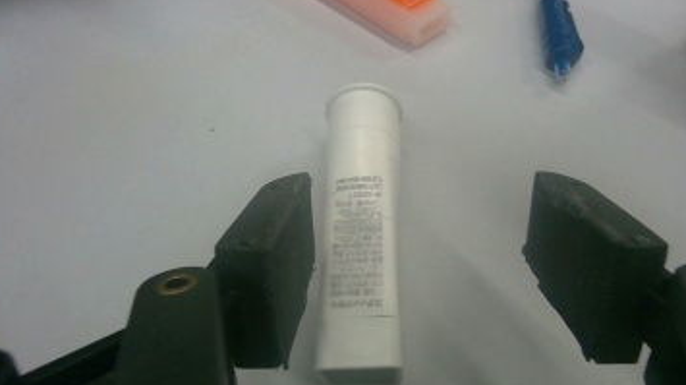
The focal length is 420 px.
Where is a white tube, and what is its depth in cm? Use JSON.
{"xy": [362, 231], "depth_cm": 11.3}
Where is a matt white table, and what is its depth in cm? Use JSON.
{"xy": [128, 140], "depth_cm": 16.1}
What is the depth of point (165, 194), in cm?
14.6
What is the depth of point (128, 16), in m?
0.208
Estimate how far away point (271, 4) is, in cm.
21.1
